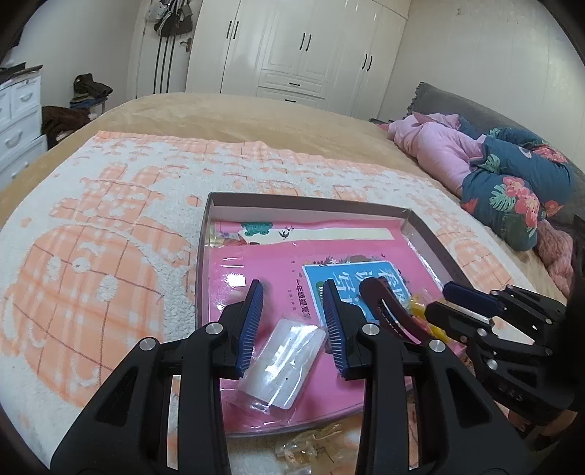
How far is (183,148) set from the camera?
0.390 meters

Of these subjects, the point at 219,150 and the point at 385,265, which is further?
the point at 219,150

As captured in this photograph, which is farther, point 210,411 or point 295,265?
point 295,265

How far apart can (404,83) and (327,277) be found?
9.429ft

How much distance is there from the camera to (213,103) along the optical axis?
35.42 inches

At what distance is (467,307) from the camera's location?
5.35 inches

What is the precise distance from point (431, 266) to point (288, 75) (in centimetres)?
253.2

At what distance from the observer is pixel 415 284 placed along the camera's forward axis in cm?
24.9

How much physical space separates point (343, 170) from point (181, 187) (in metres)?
0.336

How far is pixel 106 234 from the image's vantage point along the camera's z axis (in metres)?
0.187

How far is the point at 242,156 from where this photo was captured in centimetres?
41.3

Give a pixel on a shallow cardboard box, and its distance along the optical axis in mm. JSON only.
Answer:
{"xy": [309, 203], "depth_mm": 278}

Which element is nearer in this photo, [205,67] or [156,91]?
[205,67]

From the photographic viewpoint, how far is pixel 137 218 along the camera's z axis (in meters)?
0.219

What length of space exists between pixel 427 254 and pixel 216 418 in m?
0.333

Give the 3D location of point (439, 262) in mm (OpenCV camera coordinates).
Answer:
(210, 42, 270)

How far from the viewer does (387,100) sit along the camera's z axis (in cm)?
235.6

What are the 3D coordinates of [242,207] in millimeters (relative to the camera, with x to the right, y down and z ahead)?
(-57, -29, 254)

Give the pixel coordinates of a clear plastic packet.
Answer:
[283, 361]
